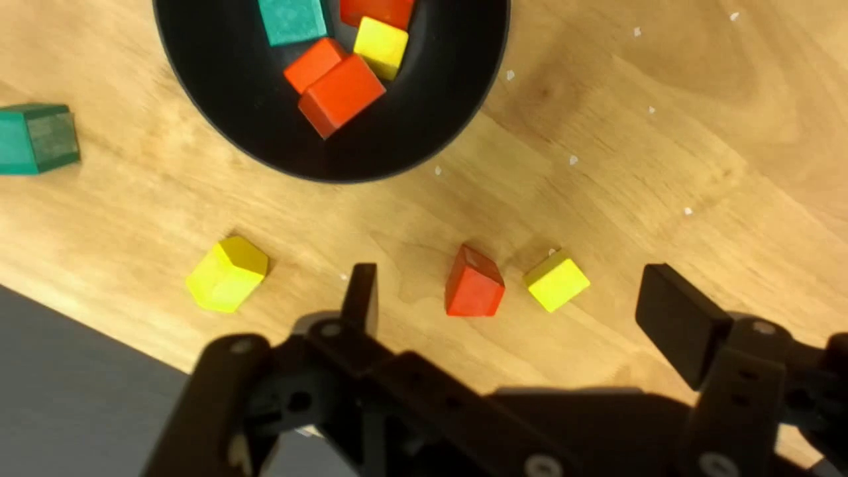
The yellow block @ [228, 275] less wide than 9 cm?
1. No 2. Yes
2
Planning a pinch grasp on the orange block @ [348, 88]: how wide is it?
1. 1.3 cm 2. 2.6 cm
2
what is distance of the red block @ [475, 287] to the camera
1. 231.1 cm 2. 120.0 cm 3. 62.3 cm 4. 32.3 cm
4
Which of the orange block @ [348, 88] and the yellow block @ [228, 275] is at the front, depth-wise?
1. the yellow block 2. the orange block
2
